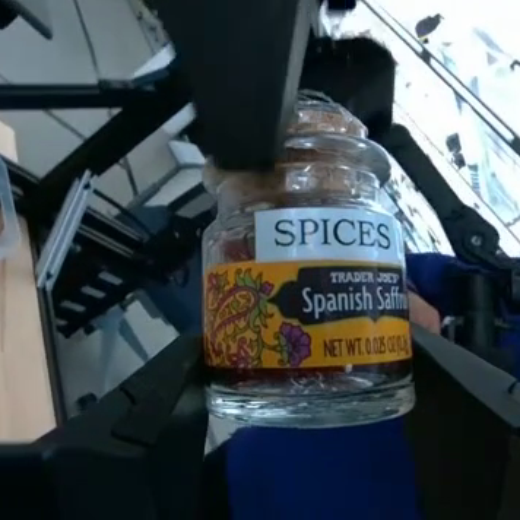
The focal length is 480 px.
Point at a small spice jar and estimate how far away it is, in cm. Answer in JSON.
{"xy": [304, 288], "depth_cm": 7.5}
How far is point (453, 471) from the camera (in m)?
0.07
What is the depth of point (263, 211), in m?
0.08
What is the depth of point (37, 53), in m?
2.93
